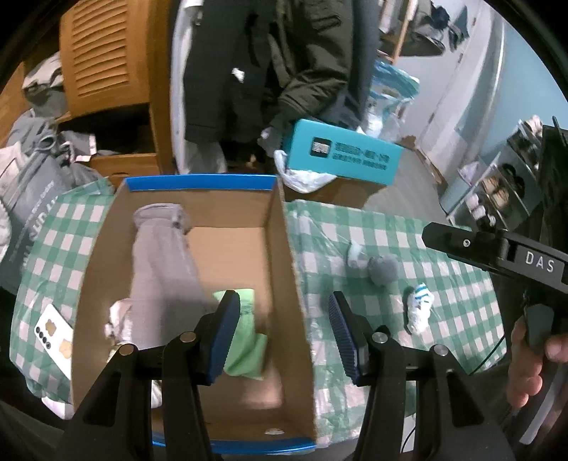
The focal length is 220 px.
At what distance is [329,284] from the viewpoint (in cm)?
32.5

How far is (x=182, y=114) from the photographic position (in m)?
0.510

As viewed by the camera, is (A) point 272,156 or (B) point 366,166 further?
(A) point 272,156

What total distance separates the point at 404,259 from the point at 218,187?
37.8cm

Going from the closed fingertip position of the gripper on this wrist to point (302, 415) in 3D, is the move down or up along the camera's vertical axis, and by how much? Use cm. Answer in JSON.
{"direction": "down", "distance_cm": 13.1}

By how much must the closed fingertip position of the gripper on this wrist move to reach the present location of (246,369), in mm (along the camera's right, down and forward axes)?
(-42, 120, 93)

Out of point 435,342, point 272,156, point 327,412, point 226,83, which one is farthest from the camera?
point 272,156

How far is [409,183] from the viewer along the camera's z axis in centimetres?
128.9

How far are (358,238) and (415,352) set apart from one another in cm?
34.6

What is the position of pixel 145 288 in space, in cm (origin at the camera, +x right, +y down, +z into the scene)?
(-16.4, 5.8, 21.8)

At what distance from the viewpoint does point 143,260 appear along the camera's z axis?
0.233 metres

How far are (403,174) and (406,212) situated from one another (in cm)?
42.6

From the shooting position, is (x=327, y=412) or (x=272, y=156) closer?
(x=327, y=412)

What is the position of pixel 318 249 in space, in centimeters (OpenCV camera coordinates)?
(6.0, 1.6, 35.6)

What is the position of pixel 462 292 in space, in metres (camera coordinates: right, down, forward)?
(0.438, 0.130, 0.383)

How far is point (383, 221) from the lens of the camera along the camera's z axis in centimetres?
42.5

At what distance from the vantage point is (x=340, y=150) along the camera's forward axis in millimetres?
534

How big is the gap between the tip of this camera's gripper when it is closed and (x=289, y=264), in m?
0.089

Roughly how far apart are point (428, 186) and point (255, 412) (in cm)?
172.1

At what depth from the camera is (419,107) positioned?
1.298 metres

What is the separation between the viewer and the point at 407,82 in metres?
0.408

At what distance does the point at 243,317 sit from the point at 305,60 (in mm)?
608

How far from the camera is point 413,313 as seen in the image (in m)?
0.309

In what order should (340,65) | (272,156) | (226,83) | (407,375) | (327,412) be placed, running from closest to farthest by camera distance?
(407,375) → (327,412) → (340,65) → (226,83) → (272,156)

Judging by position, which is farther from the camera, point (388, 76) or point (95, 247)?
point (388, 76)

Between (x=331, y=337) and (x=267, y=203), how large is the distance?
0.214m

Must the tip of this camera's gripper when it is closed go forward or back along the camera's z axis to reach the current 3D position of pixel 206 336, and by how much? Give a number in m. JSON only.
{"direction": "back", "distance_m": 0.054}
